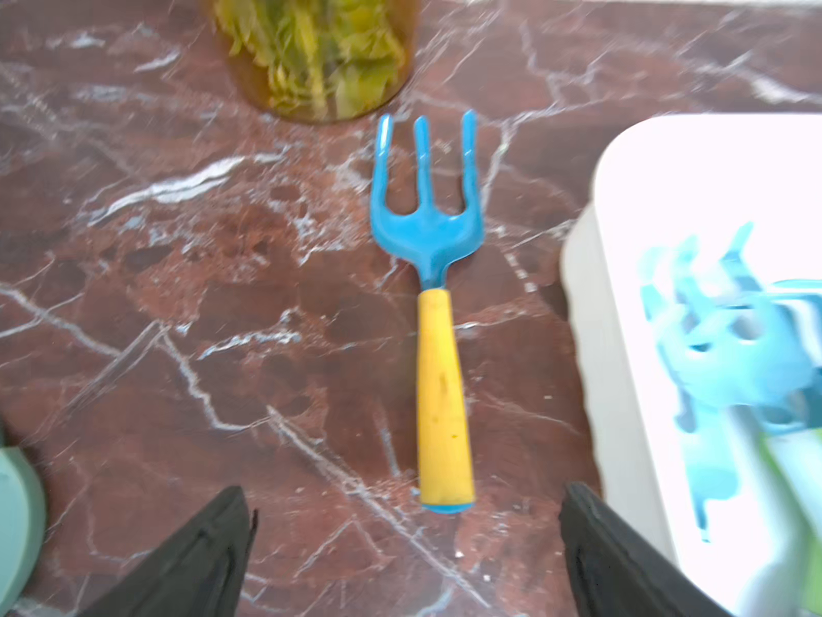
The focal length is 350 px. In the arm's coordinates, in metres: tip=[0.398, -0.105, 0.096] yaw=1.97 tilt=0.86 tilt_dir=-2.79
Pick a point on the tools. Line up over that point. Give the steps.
Tools: at (745, 347)
Going straight down, the gripper lands at: (393, 481)
Offset right in the image: about 0.191 m
Offset up in the image: about 0.063 m
Image right, in the arm's axes = (cos(yaw), sin(yaw)) = (cos(1.97), sin(1.97)) = (-0.389, 0.921)
Image up, in the arm's axes = (-sin(yaw), cos(yaw)) = (-0.921, -0.389)
Move = offset right * image right + offset up * image up = 0.191 * (-0.389, 0.921) + 0.063 * (-0.921, -0.389) = (-0.132, 0.151) m
New position = tip + move = (0.398, -0.105) + (-0.132, 0.151) = (0.266, 0.046) m
Length of the move = sqrt((-0.132)^2 + 0.151^2) = 0.201 m
Lined up to begin with (within 0.02 m)? 0.201 >= 0.02, so no
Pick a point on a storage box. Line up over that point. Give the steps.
Storage box: at (621, 298)
Going straight down, the gripper lands at: (393, 481)
Offset right in the image: about 0.084 m
Offset up in the image: about 0.063 m
Image right, in the arm's axes = (cos(yaw), sin(yaw)) = (cos(1.97), sin(1.97)) = (-0.389, 0.921)
Image up, in the arm's axes = (-sin(yaw), cos(yaw)) = (-0.921, -0.389)
Move = offset right * image right + offset up * image up = 0.084 * (-0.389, 0.921) + 0.063 * (-0.921, -0.389) = (-0.091, 0.053) m
New position = tip + move = (0.398, -0.105) + (-0.091, 0.053) = (0.307, -0.052) m
Length of the move = sqrt((-0.091)^2 + 0.053^2) = 0.105 m
Lined up to begin with (within 0.02 m)? 0.105 >= 0.02, so no
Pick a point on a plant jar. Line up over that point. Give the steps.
Plant jar: at (318, 58)
Going straight down, the gripper lands at: (393, 481)
Offset right in the image: about -0.052 m
Offset up in the image: about 0.232 m
Image right, in the arm's axes = (cos(yaw), sin(yaw)) = (cos(1.97), sin(1.97)) = (-0.389, 0.921)
Image up, in the arm's axes = (-sin(yaw), cos(yaw)) = (-0.921, -0.389)
Move = offset right * image right + offset up * image up = -0.052 * (-0.389, 0.921) + 0.232 * (-0.921, -0.389) = (-0.193, -0.138) m
New position = tip + move = (0.398, -0.105) + (-0.193, -0.138) = (0.205, -0.243) m
Length of the move = sqrt((-0.193)^2 + (-0.138)^2) = 0.237 m
Lined up to begin with (within 0.02 m)? 0.237 >= 0.02, so no
